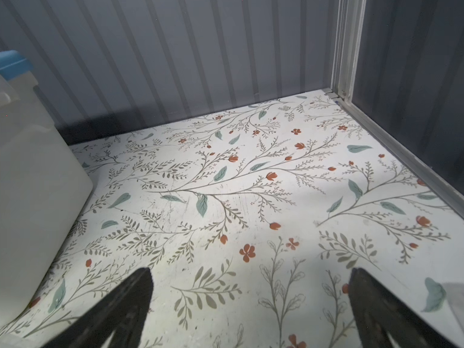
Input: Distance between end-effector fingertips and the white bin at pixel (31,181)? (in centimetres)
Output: 27.2
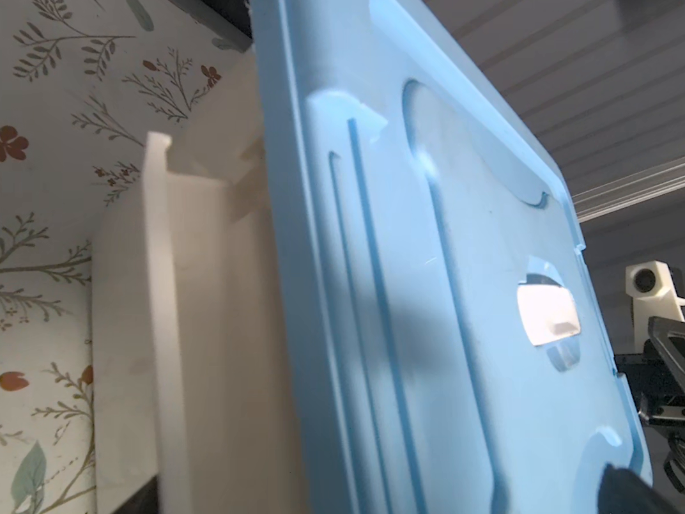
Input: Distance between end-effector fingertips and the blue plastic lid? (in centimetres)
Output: 2.6
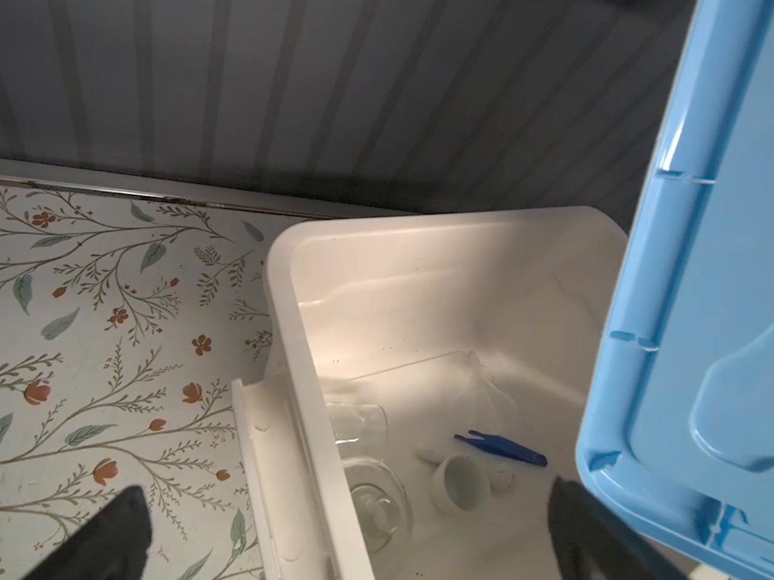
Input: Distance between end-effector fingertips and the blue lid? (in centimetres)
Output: 18.2
